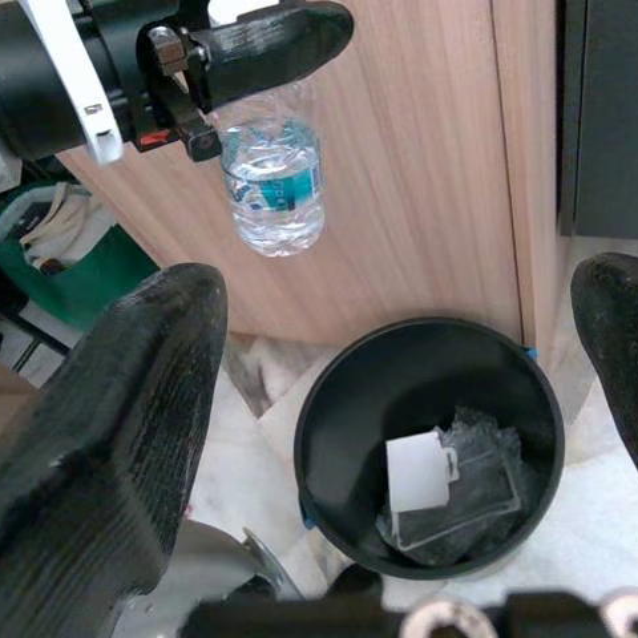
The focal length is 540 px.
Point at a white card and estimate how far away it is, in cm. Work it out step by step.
Location: (419, 469)
Edges: (412, 436), (428, 507)
Apparent size = √((428 - 412)² + (507 - 436)²) = 73 px
Physical size ≈ 8.6 cm
Depth = focal length · physical size / apparent size = 540 · 8.6 / 73 = 63.6 cm
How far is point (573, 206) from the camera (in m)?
0.65
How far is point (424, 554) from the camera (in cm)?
62.1
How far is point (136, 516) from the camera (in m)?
0.07
